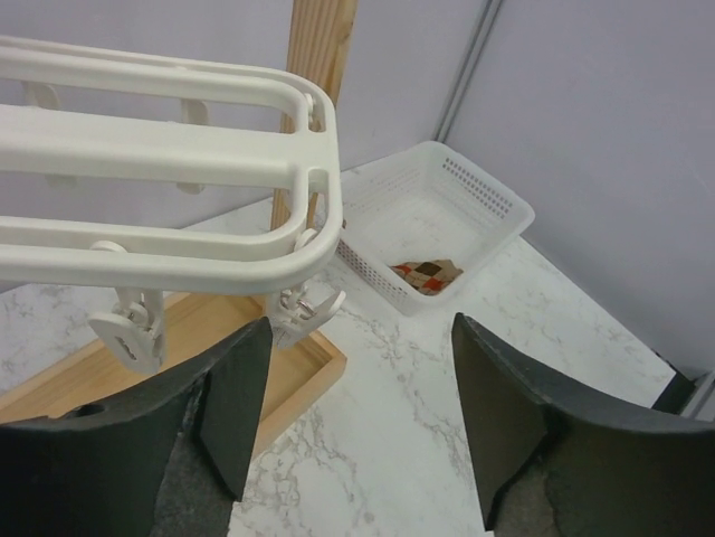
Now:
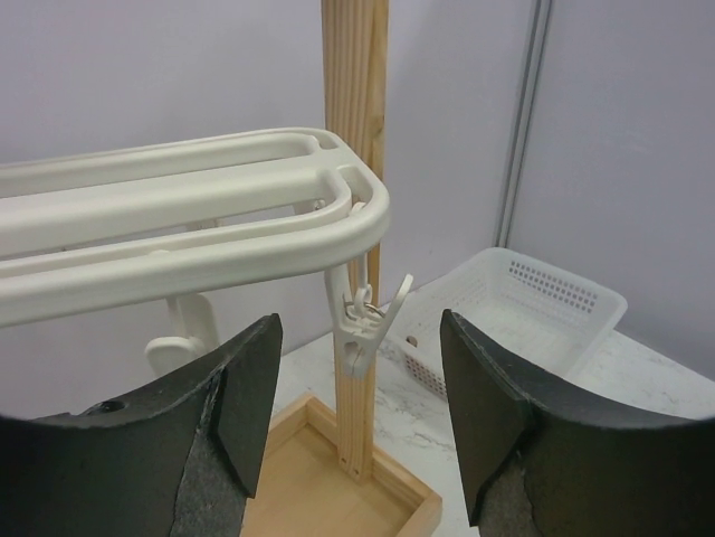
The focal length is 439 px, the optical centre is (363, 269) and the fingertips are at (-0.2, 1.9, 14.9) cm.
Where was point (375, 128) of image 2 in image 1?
[343, 33]
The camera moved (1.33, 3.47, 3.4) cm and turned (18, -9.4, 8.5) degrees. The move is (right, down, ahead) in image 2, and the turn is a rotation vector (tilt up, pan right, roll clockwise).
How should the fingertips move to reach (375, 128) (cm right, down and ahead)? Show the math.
In image 1: (343, 33)
Lens distortion: small
With the camera's turn undone = (343, 33) rotated by (-18, 9.4, -8.5) degrees = (392, 189)
Disparity in y = 189 − 128 = 61 px
Pixels from centre = 189 − 269 = -80 px
Depth = (focal length × move down − pixels from centre × move ahead) ÷ disparity = (439 × 3.47 − (-80) × 3.4) ÷ 61 = (1523.33 − (-272)) ÷ 61 = 1795.33 ÷ 61 = 29.4 cm
Right of the camera = (x − centre x) × depth ÷ focal length = (375 − 363) × 29.4 ÷ 439 = 0.8 cm
Down from the camera = (y − centre y) × depth ÷ focal length = (128 − 269) × 29.4 ÷ 439 = -9.4 cm
From the fingertips = (right, down, depth) − fingertips = (0.8, -9.4, 29.4) − (-0.2, 1.9, 14.9) = (1.0, -11.3, 14.5) cm
Would the fingertips close on that exact spot? no
